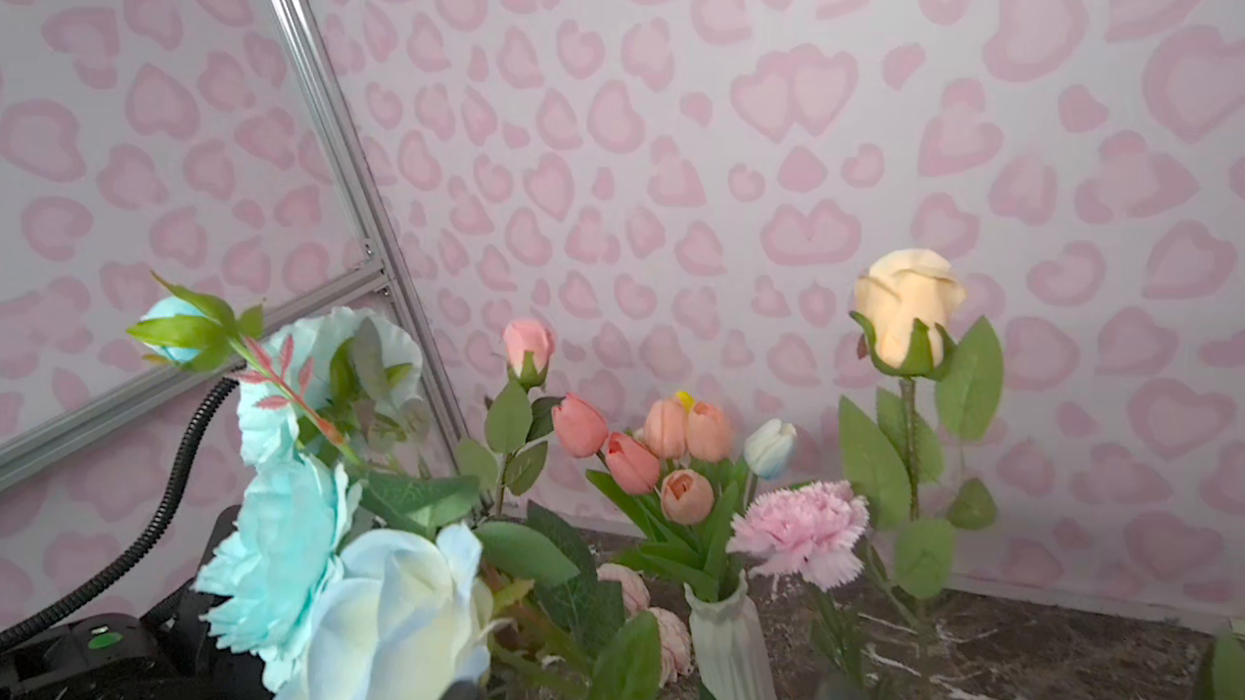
Q: Give your best guess for how wide the pink carnation at pixel (804,526) is.
A: 42 mm
Q: Work out how far the pink carnation at pixel (804,526) is from the camera's viewpoint.
A: 319 mm
